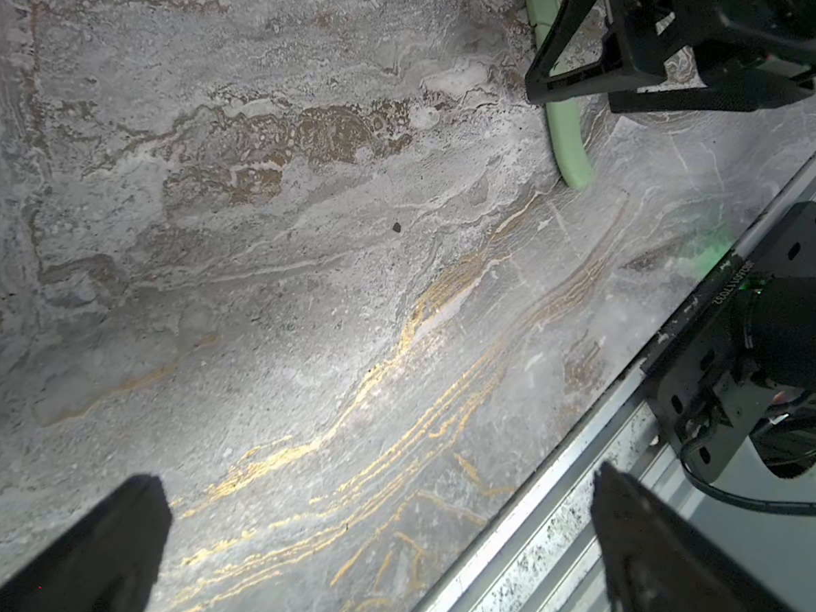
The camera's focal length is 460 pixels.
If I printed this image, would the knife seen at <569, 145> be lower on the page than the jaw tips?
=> No.
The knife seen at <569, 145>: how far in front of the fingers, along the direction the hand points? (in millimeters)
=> Close to 189 millimeters.
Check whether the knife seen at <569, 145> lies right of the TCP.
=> Yes.
